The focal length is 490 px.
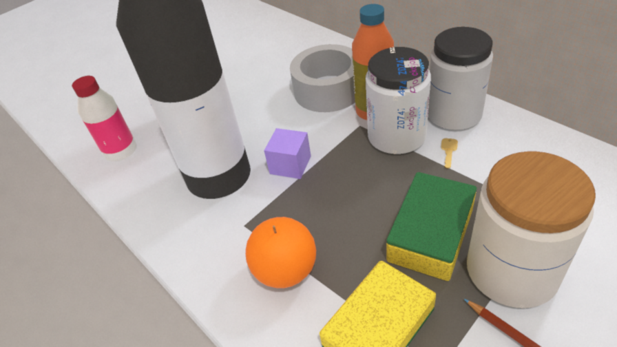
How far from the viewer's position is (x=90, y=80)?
0.625 meters

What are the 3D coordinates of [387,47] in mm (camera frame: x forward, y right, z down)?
(612, 99, -159)

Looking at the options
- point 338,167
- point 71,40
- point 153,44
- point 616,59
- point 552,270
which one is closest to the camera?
point 552,270

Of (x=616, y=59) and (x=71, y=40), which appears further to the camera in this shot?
(x=71, y=40)

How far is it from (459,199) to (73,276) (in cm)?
129.4

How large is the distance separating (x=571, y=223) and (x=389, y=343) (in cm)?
18.2

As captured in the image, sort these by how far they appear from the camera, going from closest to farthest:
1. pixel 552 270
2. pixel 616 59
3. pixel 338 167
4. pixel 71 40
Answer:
pixel 552 270 → pixel 338 167 → pixel 616 59 → pixel 71 40

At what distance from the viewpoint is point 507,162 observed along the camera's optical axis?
1.397 ft

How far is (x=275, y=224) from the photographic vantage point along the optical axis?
0.493 m

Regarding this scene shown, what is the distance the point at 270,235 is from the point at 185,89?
6.81 inches

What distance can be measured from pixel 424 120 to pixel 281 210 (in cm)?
21.1

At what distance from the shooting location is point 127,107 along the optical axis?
781 millimetres

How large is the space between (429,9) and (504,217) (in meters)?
0.791

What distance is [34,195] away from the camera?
1.711m

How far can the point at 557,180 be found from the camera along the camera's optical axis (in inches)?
15.96

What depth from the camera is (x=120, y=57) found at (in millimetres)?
894

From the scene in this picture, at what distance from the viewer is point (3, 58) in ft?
3.101

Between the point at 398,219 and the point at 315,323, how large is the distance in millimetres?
137

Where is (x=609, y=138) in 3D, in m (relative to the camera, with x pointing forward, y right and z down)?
(0.937, 0.581, -0.067)

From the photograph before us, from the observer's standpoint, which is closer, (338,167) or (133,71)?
(338,167)

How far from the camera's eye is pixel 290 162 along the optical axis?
60.7 cm

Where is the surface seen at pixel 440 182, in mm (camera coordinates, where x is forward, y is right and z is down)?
(542, 147, 10)
